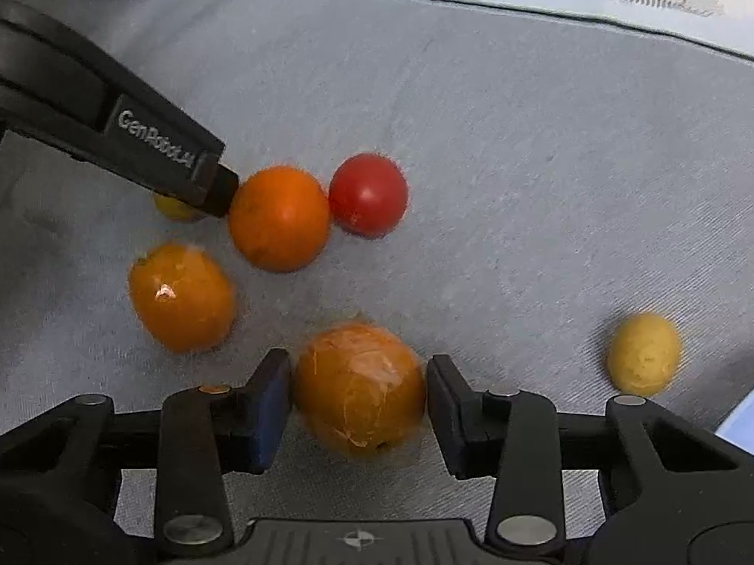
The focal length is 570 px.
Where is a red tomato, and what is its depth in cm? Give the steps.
Position in the image: (367, 191)
Edges: (350, 231), (386, 158)
Apparent size = sqrt((386 - 350)^2 + (231 - 158)^2) = 81 px
Real size ≈ 3.1 cm
Depth = focal length * real size / apparent size = 570 * 3.1 / 81 = 21.8 cm
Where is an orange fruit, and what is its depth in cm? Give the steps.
Position in the image: (280, 215)
Edges: (263, 268), (296, 168)
Apparent size = sqrt((296 - 263)^2 + (268 - 168)^2) = 105 px
Real size ≈ 3.9 cm
Depth = focal length * real size / apparent size = 570 * 3.9 / 105 = 21.2 cm
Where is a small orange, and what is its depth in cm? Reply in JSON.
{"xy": [359, 382], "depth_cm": 12.8}
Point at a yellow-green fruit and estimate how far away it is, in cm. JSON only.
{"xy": [646, 345], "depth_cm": 16.9}
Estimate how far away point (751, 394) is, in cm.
13.9
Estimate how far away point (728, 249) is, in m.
0.196
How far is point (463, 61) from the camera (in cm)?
27.0
